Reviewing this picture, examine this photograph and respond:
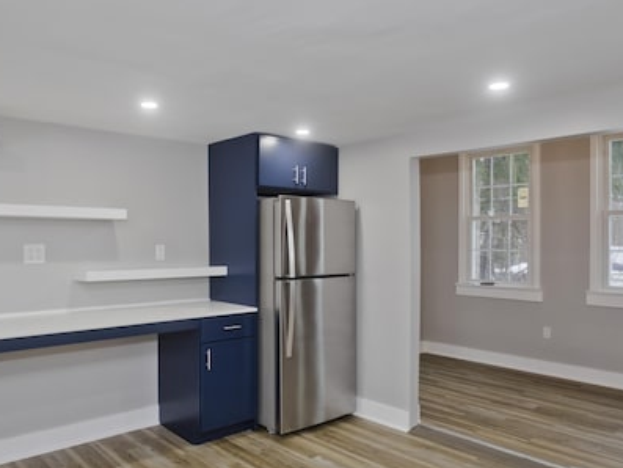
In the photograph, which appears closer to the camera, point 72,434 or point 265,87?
point 265,87

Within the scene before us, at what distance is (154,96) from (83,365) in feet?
6.30

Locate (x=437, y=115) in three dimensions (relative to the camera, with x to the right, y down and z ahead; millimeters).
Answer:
(788, -747, 3550)

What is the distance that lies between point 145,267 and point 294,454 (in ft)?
5.58

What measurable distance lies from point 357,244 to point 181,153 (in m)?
1.55

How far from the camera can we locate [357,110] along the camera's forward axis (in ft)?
11.0

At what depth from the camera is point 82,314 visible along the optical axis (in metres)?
3.50

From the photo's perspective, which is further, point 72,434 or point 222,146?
point 222,146

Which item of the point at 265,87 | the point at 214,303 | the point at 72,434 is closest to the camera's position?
the point at 265,87

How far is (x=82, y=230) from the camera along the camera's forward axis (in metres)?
3.66

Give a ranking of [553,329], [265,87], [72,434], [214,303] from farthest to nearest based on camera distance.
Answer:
1. [553,329]
2. [214,303]
3. [72,434]
4. [265,87]

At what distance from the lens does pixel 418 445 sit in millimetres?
3682

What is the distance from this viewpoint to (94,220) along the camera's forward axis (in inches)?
147

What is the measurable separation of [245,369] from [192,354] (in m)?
0.43

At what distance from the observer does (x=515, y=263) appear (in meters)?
5.77

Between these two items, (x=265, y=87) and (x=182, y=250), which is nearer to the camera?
(x=265, y=87)

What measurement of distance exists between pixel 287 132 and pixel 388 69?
145 cm

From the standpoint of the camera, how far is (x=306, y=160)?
13.9 feet

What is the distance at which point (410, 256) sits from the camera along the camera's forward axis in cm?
402

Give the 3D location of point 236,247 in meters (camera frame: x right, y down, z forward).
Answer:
(-0.58, 0.10, 4.12)

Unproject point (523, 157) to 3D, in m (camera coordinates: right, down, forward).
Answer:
(2.14, -0.77, 5.72)

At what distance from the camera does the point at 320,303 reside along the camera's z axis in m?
4.01

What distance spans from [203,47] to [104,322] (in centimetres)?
179
